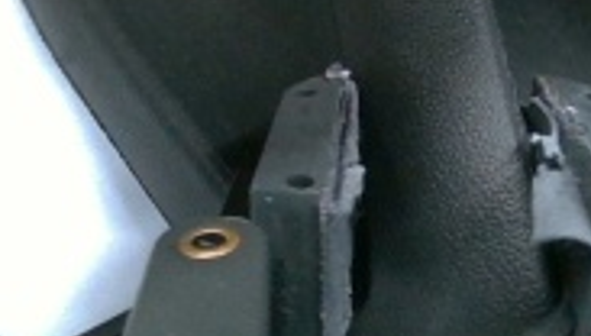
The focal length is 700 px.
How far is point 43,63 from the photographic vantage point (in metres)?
0.150

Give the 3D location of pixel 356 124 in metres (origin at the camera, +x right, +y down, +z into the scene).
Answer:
(0.008, -0.006, 0.093)

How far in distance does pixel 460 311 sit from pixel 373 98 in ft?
0.097

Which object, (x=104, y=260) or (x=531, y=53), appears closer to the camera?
(x=104, y=260)

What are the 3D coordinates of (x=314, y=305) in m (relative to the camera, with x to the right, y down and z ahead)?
(0.002, 0.015, 0.078)

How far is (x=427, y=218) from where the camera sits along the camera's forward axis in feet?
0.284

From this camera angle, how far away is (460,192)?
86 mm

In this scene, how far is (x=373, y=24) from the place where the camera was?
93 millimetres

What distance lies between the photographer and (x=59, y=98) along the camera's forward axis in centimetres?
14.6

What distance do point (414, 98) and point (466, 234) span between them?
0.73 inches

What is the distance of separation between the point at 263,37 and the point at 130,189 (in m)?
0.044

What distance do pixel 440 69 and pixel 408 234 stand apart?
2.2cm

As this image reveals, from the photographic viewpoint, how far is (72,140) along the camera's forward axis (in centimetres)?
14.2

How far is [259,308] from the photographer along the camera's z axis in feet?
0.209

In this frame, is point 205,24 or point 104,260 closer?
point 104,260

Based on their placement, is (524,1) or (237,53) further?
(524,1)

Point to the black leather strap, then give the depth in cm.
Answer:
[411, 37], 9.1 cm

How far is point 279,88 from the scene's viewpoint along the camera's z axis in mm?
146
